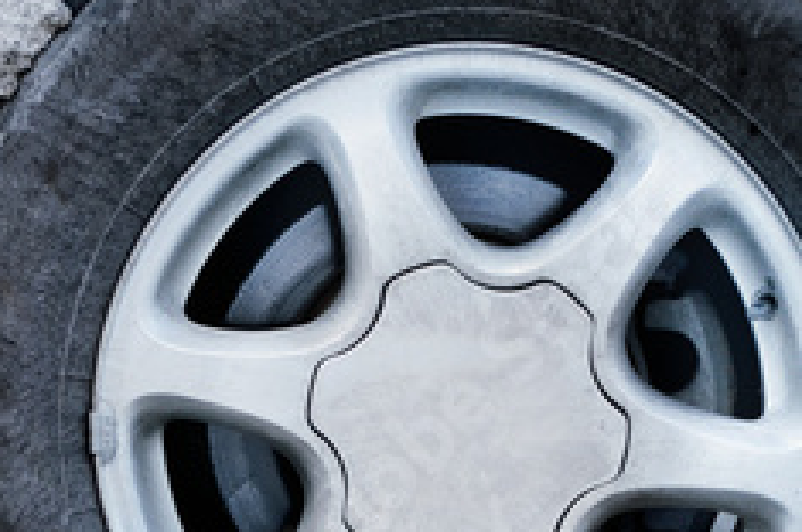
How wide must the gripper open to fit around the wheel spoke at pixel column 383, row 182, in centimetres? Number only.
5.4
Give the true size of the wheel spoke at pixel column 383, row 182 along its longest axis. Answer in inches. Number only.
4.5
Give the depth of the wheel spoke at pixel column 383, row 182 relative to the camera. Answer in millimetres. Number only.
1605
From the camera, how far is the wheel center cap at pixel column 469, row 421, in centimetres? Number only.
162.6
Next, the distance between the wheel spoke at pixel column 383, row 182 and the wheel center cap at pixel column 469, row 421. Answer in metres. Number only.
0.145
